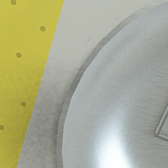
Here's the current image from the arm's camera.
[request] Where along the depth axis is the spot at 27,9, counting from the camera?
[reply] Around 20.3 centimeters.
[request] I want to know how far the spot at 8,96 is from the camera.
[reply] Around 22.1 centimeters.
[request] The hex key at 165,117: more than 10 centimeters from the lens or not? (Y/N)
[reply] Y.
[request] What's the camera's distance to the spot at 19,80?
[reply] Around 21.7 centimeters.
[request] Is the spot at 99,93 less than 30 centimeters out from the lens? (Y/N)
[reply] Y.
